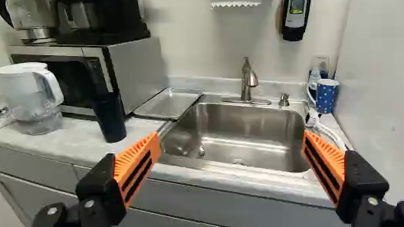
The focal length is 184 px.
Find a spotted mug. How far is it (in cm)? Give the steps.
Position in the image: (326, 97)
Edges: (323, 79), (323, 113)
Apparent size = 113 - 79 = 34 px
Physical size: about 15.3 cm
Depth = focal length * physical size / apparent size = 184 * 15.3 / 34 = 82.8 cm
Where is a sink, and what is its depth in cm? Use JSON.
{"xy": [235, 132], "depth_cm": 97.7}
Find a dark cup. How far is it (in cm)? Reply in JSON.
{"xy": [110, 118], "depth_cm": 63.1}
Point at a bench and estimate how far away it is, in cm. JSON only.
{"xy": [65, 140], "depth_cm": 68.2}
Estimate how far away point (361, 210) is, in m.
0.099
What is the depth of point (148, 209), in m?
0.627
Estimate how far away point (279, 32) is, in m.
0.909
